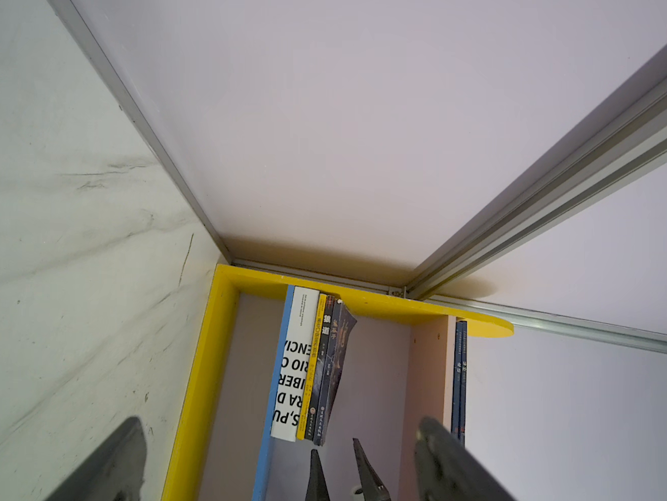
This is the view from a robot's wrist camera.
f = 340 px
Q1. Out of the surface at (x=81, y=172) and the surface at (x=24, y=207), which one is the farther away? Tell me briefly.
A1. I'd go with the surface at (x=81, y=172).

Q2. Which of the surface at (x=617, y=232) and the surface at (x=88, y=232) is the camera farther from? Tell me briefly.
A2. The surface at (x=617, y=232) is further away.

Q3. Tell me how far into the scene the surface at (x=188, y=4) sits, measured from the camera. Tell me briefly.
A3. Its depth is about 8.4 inches.

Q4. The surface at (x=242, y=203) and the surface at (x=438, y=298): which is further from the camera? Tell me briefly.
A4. The surface at (x=438, y=298) is further away.

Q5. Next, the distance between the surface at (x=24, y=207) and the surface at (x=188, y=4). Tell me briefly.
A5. I'd say 6.3 inches.

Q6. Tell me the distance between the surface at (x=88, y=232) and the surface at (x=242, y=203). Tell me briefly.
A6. Roughly 10.4 inches.

